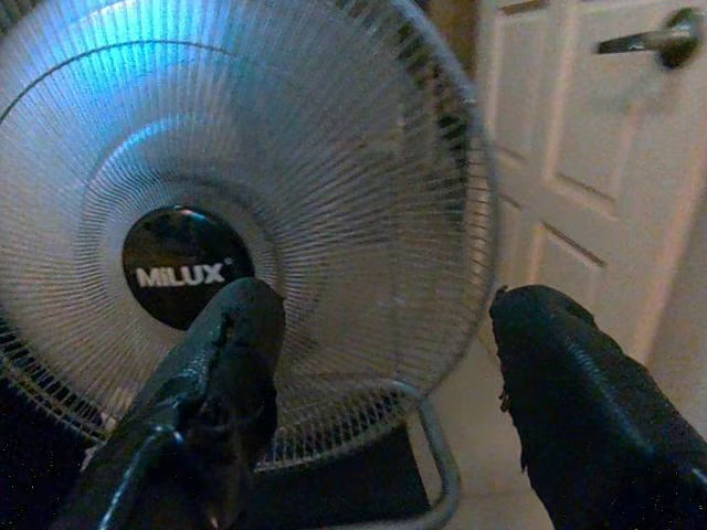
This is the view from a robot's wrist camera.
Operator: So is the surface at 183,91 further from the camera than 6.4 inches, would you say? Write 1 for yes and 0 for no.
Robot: 1
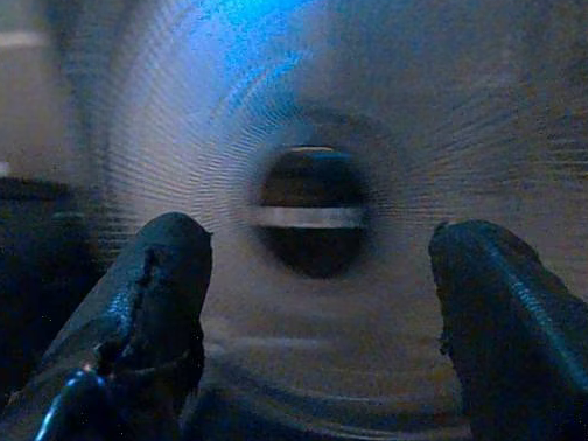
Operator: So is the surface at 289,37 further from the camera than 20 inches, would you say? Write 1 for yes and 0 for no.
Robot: 0
